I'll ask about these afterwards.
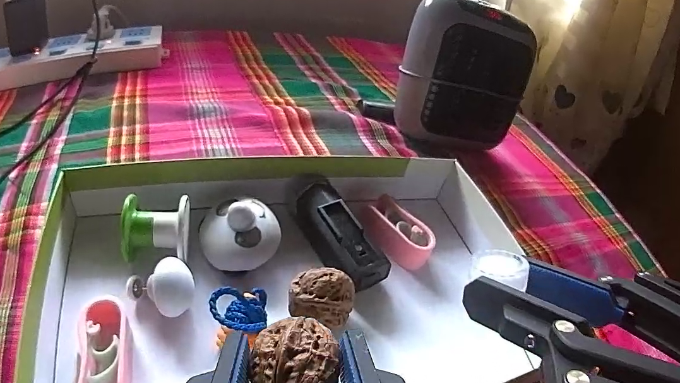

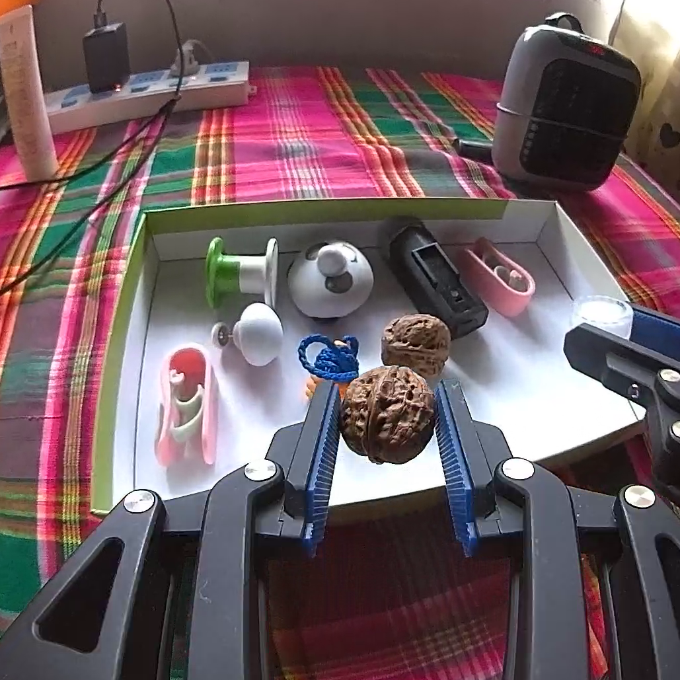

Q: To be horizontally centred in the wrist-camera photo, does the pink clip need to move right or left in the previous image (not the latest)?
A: Right
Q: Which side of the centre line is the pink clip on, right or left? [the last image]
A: Left
